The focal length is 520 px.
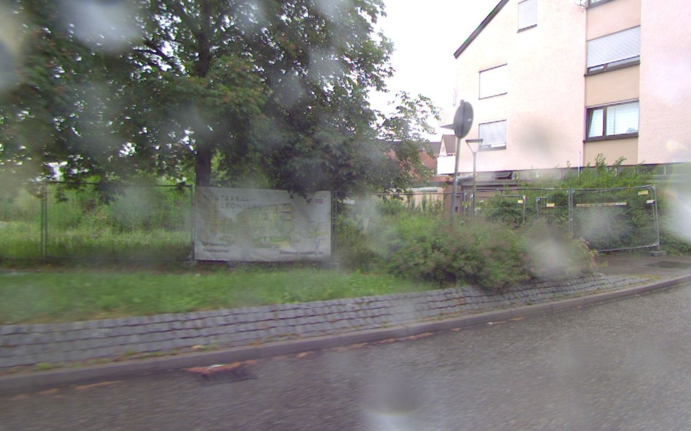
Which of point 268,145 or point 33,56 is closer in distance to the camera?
point 33,56

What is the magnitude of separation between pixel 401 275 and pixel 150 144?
5.51m

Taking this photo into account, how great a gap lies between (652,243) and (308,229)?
37.2 feet

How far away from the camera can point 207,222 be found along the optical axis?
12.9 metres

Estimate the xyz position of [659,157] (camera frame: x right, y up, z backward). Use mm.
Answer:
(11665, 2062, -19197)

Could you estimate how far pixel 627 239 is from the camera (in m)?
16.4

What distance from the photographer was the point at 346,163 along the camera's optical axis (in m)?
11.1

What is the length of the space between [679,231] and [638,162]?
3.98 metres

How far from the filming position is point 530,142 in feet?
80.7

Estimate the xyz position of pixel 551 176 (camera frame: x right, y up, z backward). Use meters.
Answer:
(7.84, 1.44, -19.69)

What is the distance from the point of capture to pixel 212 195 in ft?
42.3

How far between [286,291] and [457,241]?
2852 millimetres

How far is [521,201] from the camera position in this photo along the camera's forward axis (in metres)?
18.1

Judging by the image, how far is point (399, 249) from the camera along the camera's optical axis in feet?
26.7

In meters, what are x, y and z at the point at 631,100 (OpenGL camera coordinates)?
(11.35, 4.39, -20.49)

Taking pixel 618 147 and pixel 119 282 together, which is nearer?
pixel 119 282

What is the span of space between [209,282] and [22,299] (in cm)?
201

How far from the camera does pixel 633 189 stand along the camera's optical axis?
650 inches

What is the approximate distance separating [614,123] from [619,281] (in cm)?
1354

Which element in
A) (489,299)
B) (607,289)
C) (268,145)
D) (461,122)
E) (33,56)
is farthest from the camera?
(268,145)

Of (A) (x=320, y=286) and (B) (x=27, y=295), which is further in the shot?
(A) (x=320, y=286)

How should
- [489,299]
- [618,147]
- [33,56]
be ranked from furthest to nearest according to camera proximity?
1. [618,147]
2. [489,299]
3. [33,56]

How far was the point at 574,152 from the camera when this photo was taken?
2243 cm
